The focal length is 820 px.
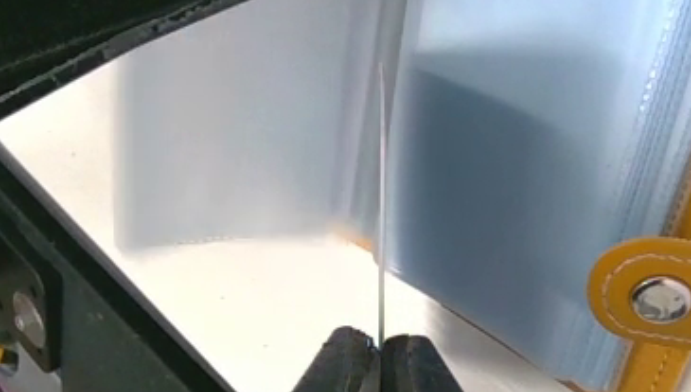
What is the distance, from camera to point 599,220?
153 millimetres

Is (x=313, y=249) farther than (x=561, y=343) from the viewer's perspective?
Yes

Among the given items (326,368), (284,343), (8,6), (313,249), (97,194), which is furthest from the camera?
(97,194)

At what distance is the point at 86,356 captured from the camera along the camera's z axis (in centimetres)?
39.3

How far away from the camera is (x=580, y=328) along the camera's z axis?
16.3 cm

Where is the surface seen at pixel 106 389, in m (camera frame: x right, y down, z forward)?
(-0.111, 0.091, 0.384)

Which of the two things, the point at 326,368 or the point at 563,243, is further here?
the point at 563,243

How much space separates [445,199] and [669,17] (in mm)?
65

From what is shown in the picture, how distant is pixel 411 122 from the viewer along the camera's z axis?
7.18 inches

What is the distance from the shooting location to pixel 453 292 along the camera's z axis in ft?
0.619

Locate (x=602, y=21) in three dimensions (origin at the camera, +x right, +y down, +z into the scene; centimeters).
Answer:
(4.6, -3.1, 14.3)

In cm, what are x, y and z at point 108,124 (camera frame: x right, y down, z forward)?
(-8.6, -2.6, 30.8)

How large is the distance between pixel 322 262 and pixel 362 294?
0.016m

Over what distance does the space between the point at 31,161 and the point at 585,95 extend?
0.944 ft

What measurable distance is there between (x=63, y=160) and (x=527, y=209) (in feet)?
0.780

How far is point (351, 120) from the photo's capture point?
18.2cm

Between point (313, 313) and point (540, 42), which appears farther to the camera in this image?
point (313, 313)

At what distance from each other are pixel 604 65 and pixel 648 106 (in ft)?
0.036

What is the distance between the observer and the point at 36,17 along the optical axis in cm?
14.3

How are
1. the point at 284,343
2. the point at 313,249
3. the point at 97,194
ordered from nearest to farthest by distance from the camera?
the point at 313,249
the point at 284,343
the point at 97,194

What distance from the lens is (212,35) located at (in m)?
0.180

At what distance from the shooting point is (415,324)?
216 mm
